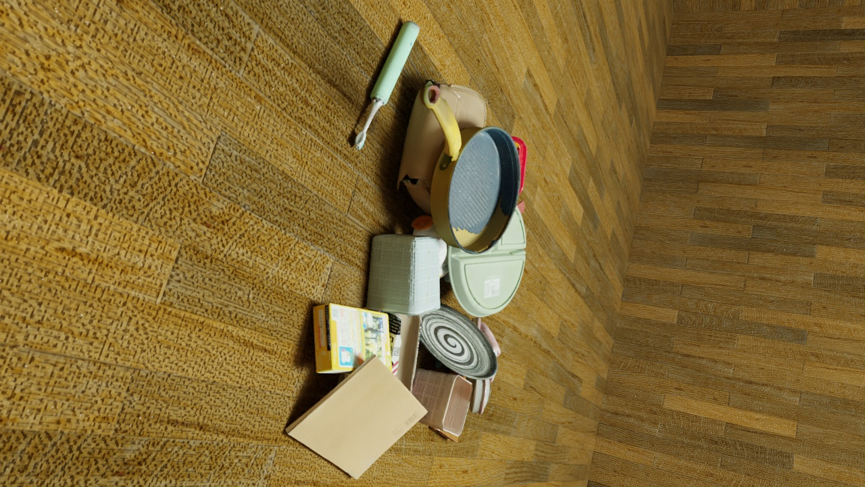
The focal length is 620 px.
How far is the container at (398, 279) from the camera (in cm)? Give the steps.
Edge pixels: (404, 234), (404, 314)
True size across the view ≈ 12.0 cm
Size in pixels = 314 − 234 = 80 px
Depth = focal length × true size ÷ size in pixels = 620 × 12.0 ÷ 80 = 93.0 cm
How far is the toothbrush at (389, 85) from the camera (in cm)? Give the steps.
Edge pixels: (413, 21), (355, 148)
True size across the view ≈ 19.7 cm
Size in pixels = √((413 − 355)² + (148 − 21)²) = 140 px
Depth = focal length × true size ÷ size in pixels = 620 × 19.7 ÷ 140 = 87.2 cm
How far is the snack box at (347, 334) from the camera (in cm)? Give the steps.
Edge pixels: (314, 338), (389, 338)
True size across the view ≈ 10.4 cm
Size in pixels = 389 − 314 = 75 px
Depth = focal length × true size ÷ size in pixels = 620 × 10.4 ÷ 75 = 86.0 cm
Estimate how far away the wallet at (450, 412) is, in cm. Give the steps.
Edge pixels: (467, 380), (443, 435)
True size across the view ≈ 12.0 cm
Size in pixels = √((467 − 443)² + (435 − 380)²) = 60 px
Depth = focal length × true size ÷ size in pixels = 620 × 12.0 ÷ 60 = 124.0 cm
